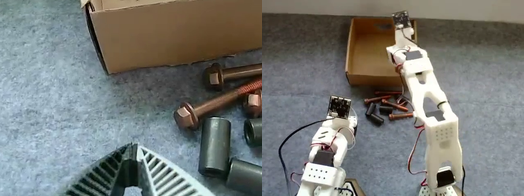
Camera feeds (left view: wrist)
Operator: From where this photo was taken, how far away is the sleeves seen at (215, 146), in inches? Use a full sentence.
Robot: Looking through the camera, the sleeves seen at (215, 146) is about 6.1 inches away.
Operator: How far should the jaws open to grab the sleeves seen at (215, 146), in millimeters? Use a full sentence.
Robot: The width across the sleeves seen at (215, 146) works out to 16 millimeters.
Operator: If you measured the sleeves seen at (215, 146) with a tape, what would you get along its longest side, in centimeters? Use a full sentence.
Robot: The physical length of the sleeves seen at (215, 146) comes to roughly 3.5 centimeters.
